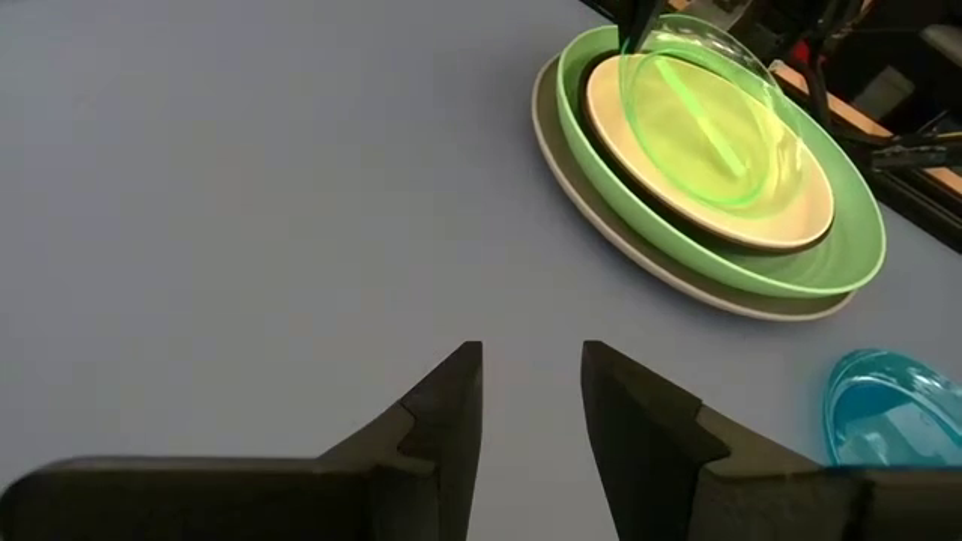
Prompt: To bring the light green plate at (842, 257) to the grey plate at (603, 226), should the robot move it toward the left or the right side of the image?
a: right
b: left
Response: b

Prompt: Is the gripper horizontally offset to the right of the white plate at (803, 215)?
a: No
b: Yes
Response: a

